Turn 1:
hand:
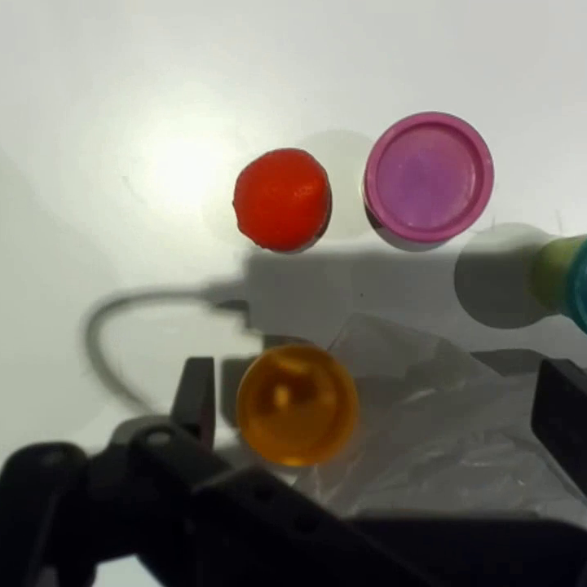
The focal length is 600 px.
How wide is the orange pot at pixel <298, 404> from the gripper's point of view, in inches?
2.0 inches

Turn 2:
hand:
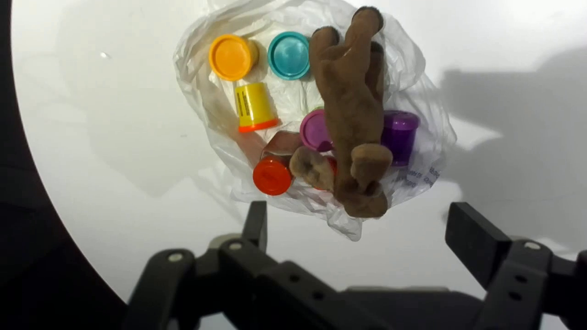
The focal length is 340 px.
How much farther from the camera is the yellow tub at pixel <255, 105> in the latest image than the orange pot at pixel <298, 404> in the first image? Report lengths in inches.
6.6 inches

